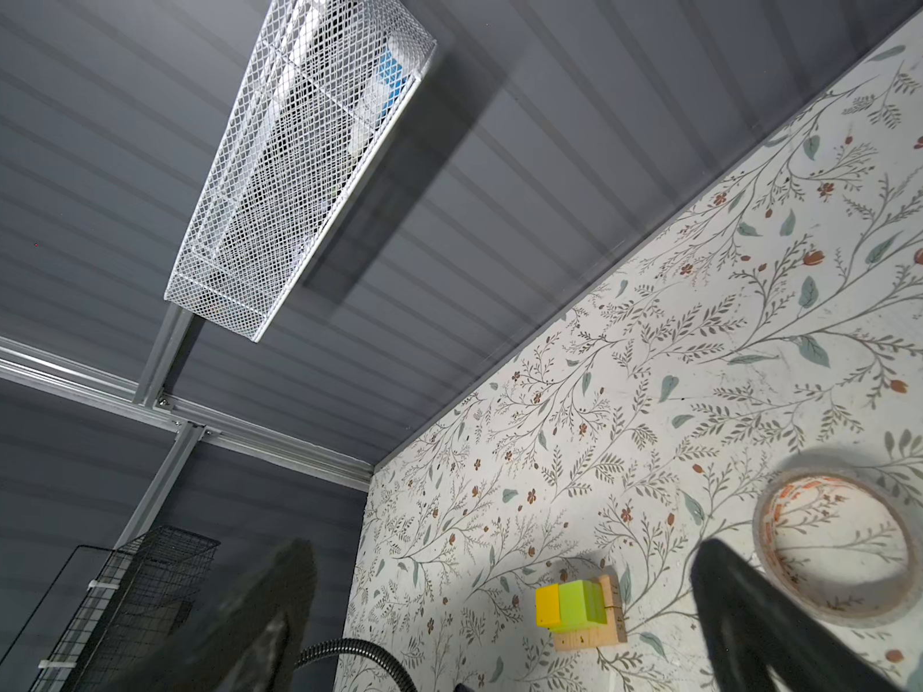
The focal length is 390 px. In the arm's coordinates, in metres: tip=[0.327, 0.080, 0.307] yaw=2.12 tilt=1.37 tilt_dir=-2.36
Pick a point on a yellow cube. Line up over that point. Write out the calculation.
Yellow cube: at (548, 613)
Spot straight below the gripper: (863, 677)
Error right in the image ≈ -0.212 m
Error up in the image ≈ 0.058 m
Image right, in the arm's axes = (cos(yaw), sin(yaw)) = (cos(2.12), sin(2.12)) = (-0.522, 0.853)
Image up, in the arm's axes = (-sin(yaw), cos(yaw)) = (-0.853, -0.522)
Move = error right · image right + error up · image up = -0.212 · (-0.522, 0.853) + 0.058 · (-0.853, -0.522) = (0.061, -0.211) m
New position = tip + move = (0.327, 0.080) + (0.061, -0.211) = (0.388, -0.131) m
Length of the move = √(0.061² + (-0.211)²) = 0.220 m
Lined up already (within 0.02 m)? 0.220 ≥ 0.02, so no
